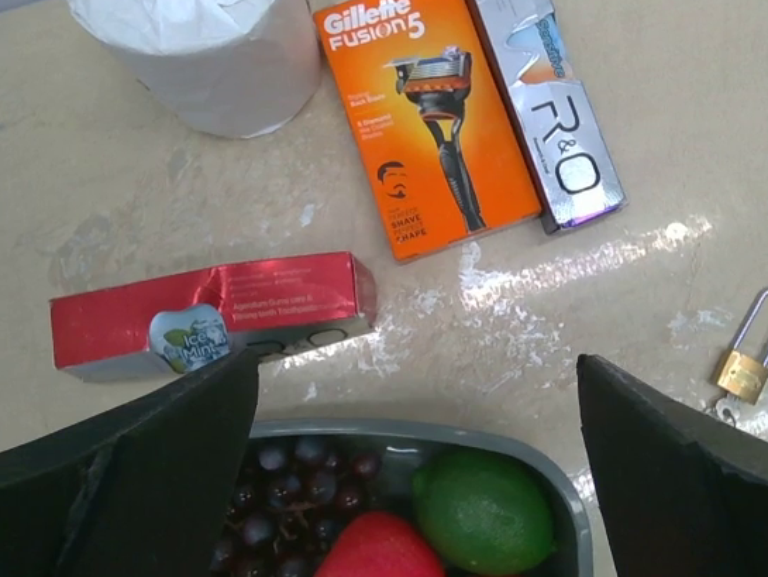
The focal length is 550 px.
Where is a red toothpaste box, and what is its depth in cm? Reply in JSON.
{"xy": [282, 305], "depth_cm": 32.3}
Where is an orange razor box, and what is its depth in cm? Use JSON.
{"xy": [431, 129], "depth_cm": 35.7}
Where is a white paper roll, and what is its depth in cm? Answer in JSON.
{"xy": [200, 9], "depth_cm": 27.0}
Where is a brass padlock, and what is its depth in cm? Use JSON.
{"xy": [741, 378], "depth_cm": 35.5}
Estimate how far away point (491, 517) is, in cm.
29.5
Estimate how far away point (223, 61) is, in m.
0.285
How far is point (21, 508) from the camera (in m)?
0.064
